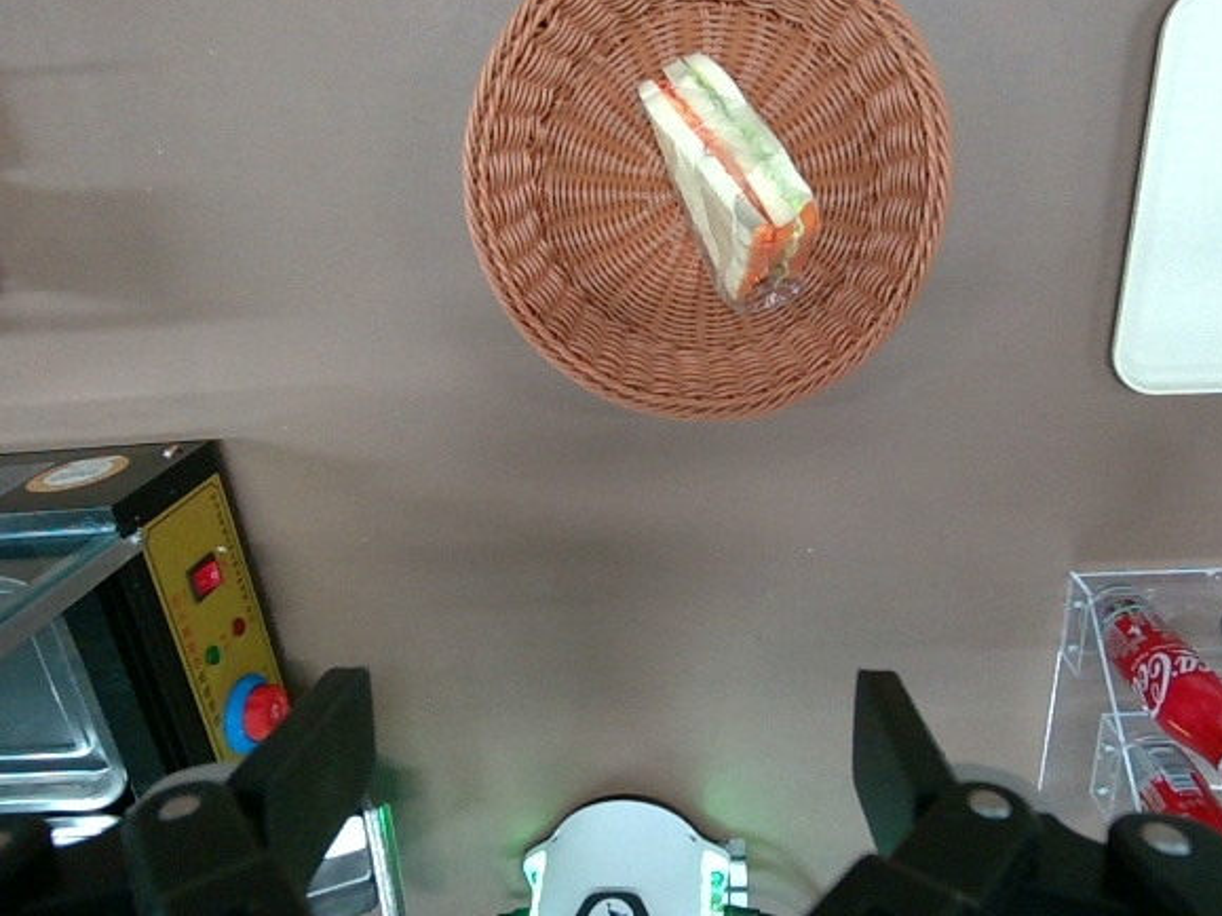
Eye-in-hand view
Before I go further, how long is the sandwich at pixel column 743, row 188?
Options: 29.8 centimeters | 56.9 centimeters | 15.6 centimeters | 8.2 centimeters
15.6 centimeters
